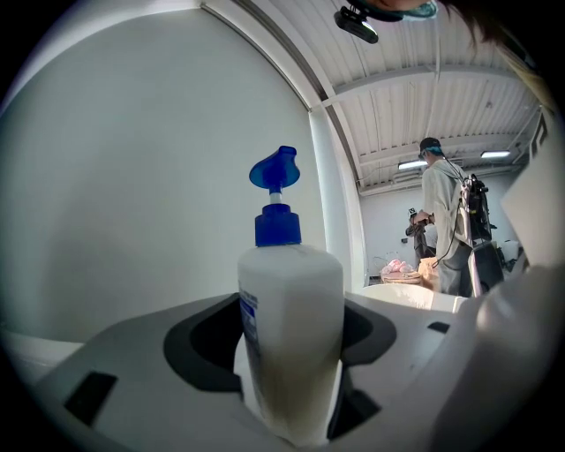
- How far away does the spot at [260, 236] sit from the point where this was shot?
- 3.9 inches
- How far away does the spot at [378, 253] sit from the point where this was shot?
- 136.1 inches
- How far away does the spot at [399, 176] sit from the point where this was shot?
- 116.1 inches
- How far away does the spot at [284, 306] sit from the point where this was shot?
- 2.6 inches
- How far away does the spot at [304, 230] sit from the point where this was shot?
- 27.0 inches
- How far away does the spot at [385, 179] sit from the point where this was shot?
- 133.4 inches
